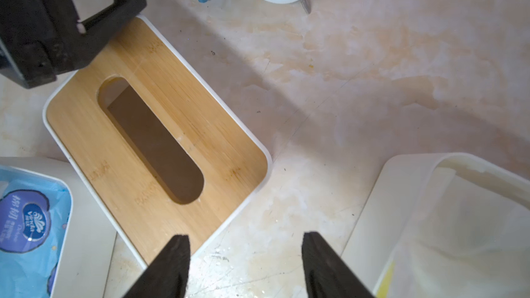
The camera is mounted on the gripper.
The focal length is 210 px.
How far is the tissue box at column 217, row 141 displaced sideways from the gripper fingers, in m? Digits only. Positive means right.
-0.018
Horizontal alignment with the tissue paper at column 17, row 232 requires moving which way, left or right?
left
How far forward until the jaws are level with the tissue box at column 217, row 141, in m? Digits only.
0.068
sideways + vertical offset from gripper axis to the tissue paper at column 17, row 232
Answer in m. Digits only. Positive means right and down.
-0.178, 0.052
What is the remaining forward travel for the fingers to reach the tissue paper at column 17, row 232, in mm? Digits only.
50
